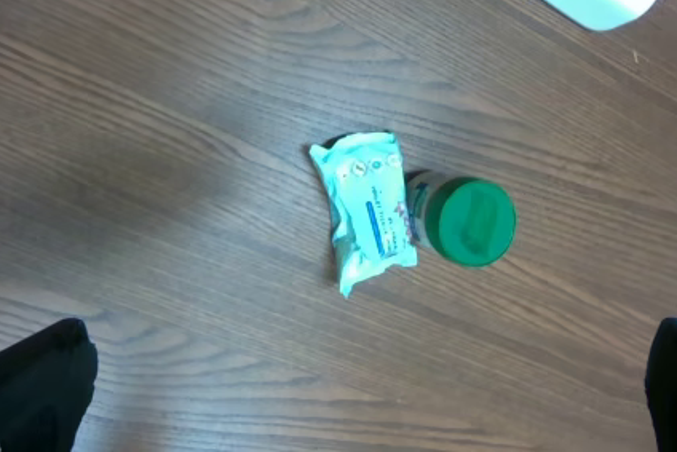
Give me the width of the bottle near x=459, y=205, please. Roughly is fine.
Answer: 82 millimeters
